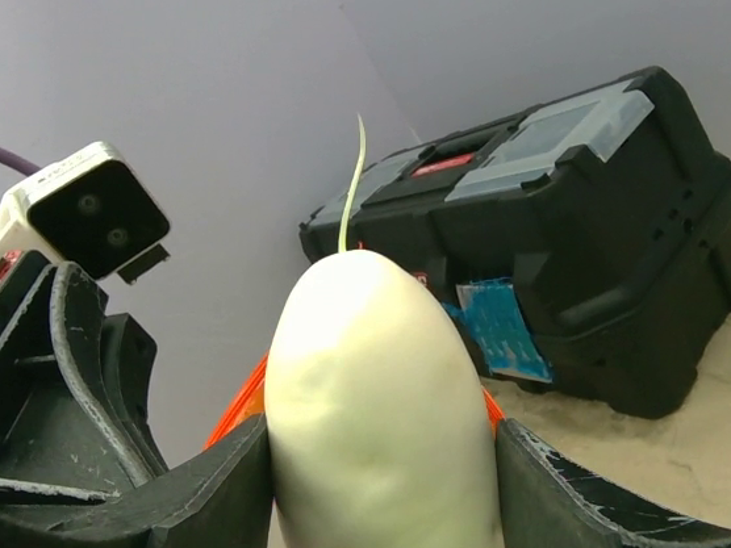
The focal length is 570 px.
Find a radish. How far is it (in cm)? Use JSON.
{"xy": [372, 398], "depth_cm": 11.9}
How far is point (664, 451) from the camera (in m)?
0.401
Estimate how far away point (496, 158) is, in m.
0.455
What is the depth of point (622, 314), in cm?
36.8
